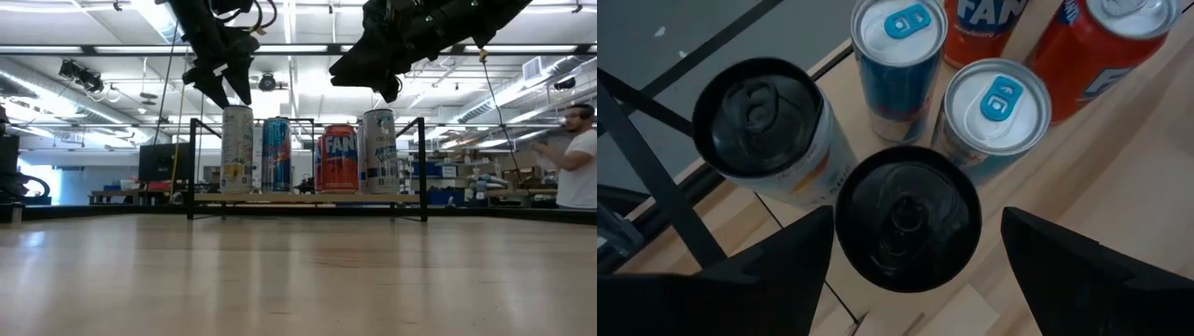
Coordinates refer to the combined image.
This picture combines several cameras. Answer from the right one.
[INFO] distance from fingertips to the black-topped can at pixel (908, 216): 0.7 centimetres.
